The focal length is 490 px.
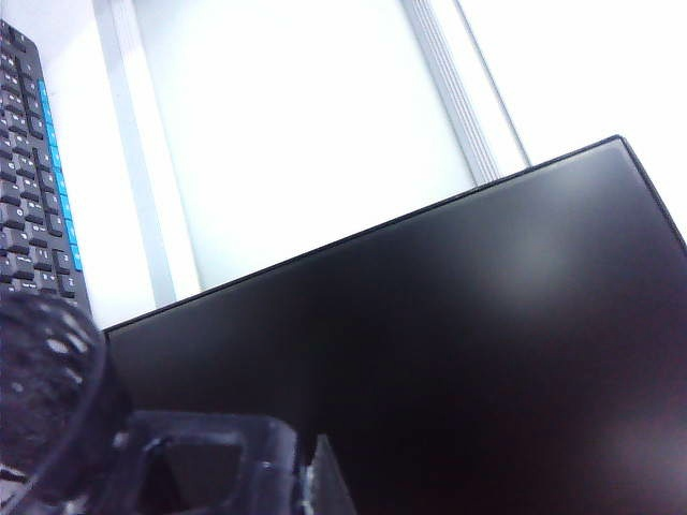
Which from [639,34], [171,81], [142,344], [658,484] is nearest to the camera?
[658,484]

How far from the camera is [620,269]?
22.8cm

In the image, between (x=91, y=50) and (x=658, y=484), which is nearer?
(x=658, y=484)

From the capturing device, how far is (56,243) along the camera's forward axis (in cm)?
37.6

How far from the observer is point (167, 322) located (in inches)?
10.87

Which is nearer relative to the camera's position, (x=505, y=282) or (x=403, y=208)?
(x=505, y=282)

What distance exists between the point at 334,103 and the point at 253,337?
0.221m

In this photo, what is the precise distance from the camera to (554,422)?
0.721 feet

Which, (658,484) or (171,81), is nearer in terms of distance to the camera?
(658,484)

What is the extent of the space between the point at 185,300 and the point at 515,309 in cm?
17.8

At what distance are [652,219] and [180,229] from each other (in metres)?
0.332

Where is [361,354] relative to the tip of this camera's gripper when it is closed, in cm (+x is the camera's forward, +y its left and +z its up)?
(15.0, -1.5, -1.3)

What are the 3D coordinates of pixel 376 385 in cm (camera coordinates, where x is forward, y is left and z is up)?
(24.1, -1.3, -6.4)

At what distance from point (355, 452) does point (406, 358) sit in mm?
51

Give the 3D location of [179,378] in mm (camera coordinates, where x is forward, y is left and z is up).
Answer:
(267, 92, -67)

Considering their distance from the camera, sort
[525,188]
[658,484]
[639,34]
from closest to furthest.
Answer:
1. [658,484]
2. [525,188]
3. [639,34]

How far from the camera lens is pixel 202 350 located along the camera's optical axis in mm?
267

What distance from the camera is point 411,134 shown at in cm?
38.0

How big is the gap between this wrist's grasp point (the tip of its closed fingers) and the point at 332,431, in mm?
153

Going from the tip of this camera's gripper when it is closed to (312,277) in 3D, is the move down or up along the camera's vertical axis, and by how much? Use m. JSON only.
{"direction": "up", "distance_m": 0.026}

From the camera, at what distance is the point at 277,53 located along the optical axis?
16.54 inches

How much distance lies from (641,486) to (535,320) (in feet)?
0.263

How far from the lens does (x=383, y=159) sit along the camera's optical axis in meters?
0.381

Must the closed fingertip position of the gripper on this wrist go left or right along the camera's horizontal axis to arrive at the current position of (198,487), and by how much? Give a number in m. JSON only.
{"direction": "left", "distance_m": 0.068}

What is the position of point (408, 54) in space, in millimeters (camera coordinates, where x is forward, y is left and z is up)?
(394, -47, 162)

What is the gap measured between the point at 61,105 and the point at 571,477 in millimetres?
483

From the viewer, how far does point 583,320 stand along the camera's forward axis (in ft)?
0.743
